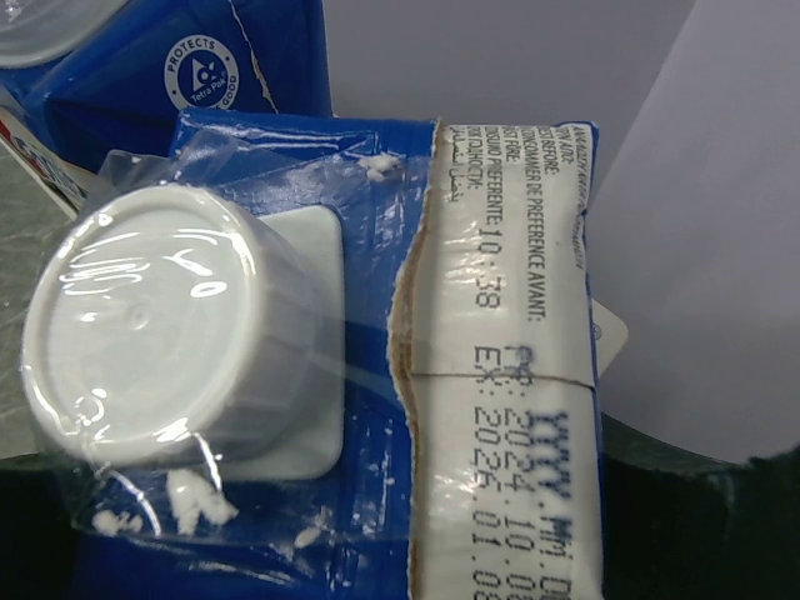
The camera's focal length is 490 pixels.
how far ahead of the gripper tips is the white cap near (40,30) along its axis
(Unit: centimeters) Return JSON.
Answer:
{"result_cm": 1.3}
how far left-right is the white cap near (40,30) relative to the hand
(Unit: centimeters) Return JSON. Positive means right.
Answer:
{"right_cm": -6.3}
